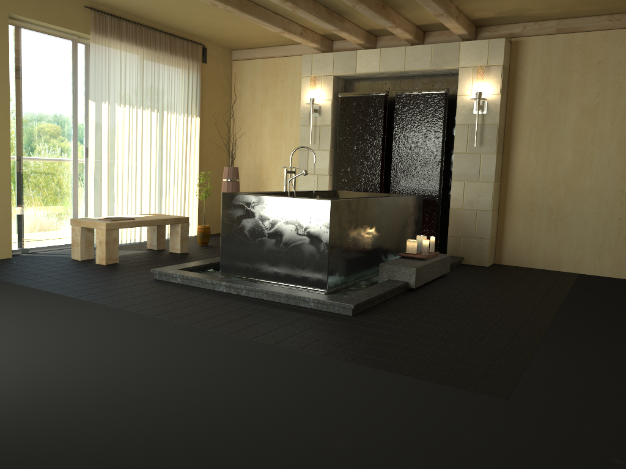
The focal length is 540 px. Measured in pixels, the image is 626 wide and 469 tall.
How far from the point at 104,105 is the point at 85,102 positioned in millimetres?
242

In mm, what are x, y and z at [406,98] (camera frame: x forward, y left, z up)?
(6259, -1076, 1475)

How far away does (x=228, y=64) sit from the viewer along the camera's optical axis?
25.6 feet

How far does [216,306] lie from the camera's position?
12.4ft

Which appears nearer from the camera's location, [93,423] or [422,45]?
[93,423]

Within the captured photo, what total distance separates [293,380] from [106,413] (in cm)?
82

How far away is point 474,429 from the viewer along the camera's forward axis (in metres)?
2.09

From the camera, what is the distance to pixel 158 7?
19.2ft

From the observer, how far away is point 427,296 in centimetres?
435

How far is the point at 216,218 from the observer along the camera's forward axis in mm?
7868

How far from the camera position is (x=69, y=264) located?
508cm

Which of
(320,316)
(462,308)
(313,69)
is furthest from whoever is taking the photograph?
(313,69)

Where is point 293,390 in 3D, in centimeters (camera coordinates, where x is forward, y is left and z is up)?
(238, 8, -72)

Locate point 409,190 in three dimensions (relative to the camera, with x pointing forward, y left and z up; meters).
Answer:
(6.31, -1.12, 0.41)

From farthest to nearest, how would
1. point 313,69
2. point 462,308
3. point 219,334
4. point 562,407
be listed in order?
point 313,69 → point 462,308 → point 219,334 → point 562,407

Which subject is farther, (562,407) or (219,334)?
(219,334)

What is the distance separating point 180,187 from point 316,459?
226 inches

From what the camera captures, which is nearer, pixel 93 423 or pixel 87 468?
pixel 87 468

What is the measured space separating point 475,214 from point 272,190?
295cm

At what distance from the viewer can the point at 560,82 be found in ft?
18.7

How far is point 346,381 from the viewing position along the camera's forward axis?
8.21ft

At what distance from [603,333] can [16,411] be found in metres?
3.32

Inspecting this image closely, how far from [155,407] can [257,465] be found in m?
0.60
